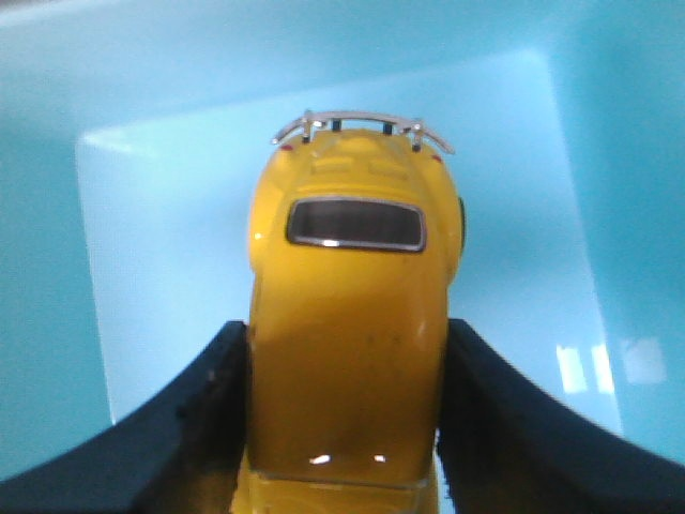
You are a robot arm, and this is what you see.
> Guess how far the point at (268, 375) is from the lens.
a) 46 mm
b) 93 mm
b
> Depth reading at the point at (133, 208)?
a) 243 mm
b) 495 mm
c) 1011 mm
a
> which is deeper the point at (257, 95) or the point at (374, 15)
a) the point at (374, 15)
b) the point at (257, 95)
b
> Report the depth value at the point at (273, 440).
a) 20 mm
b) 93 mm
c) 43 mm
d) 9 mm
b
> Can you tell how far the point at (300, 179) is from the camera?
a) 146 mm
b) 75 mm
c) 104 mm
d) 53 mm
c
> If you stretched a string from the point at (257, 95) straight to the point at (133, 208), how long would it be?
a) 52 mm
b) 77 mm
b
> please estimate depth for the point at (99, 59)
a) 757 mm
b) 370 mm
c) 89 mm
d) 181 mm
d
